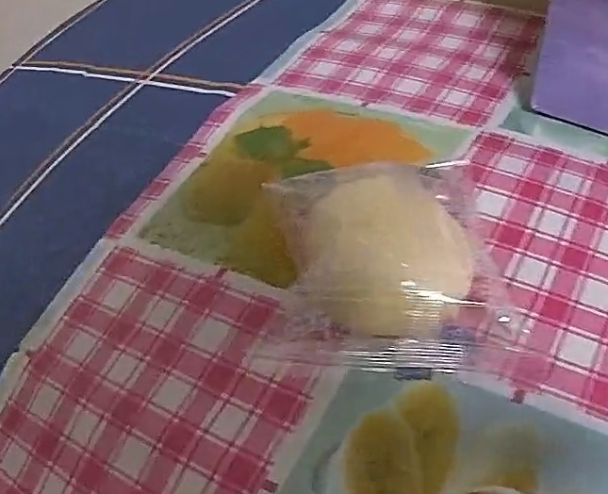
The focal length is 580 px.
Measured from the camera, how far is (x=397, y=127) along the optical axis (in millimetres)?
276

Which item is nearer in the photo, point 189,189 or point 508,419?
point 508,419

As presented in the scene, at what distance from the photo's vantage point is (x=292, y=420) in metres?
0.185

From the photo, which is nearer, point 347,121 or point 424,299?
point 424,299

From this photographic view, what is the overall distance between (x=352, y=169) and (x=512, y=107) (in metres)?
0.120

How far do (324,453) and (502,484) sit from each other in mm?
57

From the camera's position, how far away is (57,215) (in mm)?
293

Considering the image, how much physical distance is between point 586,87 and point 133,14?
1.258 ft

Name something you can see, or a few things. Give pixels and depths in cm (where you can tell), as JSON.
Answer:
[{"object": "clear wrapper", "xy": [382, 255]}, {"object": "checked tablecloth", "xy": [603, 278], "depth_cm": 19.7}]

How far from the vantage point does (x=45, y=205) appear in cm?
30.2

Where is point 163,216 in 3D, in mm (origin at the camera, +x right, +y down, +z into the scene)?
(-66, -16, 268)

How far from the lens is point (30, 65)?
462 mm

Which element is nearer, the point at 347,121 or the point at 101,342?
the point at 101,342

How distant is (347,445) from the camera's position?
174 mm

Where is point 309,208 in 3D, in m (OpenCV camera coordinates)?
(0.002, -0.013, 0.195)

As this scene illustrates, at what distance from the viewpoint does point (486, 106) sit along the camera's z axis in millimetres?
281

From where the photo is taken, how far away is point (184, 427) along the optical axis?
0.192 meters

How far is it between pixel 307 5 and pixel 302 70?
9.8 cm
